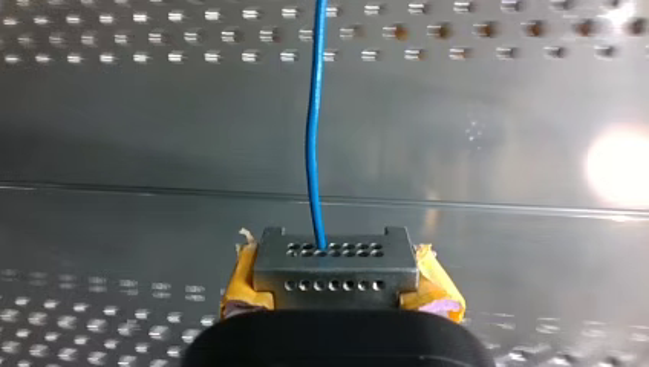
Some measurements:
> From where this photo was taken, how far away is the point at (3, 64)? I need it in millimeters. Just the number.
258
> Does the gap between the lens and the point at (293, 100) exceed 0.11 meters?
yes
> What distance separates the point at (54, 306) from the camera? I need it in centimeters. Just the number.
27.1
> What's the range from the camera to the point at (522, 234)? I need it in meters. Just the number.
0.214
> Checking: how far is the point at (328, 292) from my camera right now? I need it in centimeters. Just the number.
11.6
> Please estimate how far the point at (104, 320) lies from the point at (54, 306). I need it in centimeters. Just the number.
3.4
